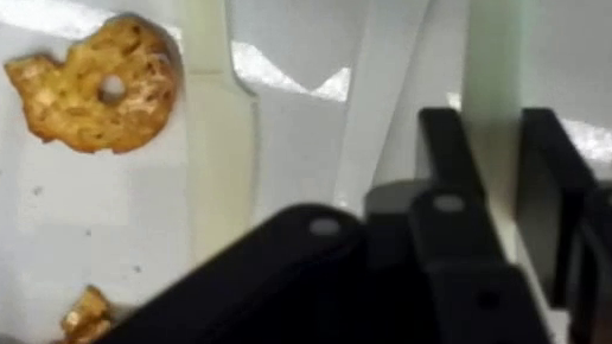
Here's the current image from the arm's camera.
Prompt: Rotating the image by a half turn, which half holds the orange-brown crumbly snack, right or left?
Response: right

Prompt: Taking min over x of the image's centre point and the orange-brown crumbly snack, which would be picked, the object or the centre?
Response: the object

